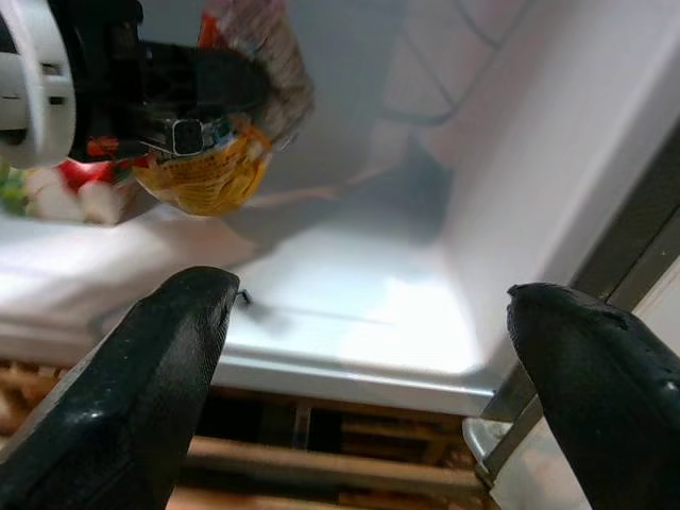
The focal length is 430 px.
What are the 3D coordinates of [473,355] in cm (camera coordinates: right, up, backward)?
(6.9, -5.4, -22.2)

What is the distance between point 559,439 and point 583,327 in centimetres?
2.5

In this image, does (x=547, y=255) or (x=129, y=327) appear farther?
(x=547, y=255)

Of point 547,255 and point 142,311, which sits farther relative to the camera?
point 547,255

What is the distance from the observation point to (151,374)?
0.202 ft

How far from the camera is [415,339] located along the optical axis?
0.753ft

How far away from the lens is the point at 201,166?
199 millimetres

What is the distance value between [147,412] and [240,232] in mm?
221

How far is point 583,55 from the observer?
163 mm

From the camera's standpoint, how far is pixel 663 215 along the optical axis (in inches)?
5.00

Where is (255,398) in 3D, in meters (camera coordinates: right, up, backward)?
(-0.047, -0.082, -0.237)

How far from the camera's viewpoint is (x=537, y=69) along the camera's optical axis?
0.656 ft

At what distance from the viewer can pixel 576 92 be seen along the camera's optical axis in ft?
0.55

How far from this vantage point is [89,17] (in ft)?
0.43

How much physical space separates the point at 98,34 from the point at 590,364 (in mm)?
160

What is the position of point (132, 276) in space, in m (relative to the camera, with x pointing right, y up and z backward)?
(-0.115, -0.015, -0.236)

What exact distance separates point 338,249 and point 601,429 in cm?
21.1

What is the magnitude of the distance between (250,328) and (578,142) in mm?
170

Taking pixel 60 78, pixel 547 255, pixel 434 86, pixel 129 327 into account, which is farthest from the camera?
pixel 434 86

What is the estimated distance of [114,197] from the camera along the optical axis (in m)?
0.27

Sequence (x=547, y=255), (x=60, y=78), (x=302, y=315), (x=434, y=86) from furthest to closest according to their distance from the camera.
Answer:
(x=434, y=86), (x=302, y=315), (x=547, y=255), (x=60, y=78)

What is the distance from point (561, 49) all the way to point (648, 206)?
86 mm

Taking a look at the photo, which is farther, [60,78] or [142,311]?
[60,78]
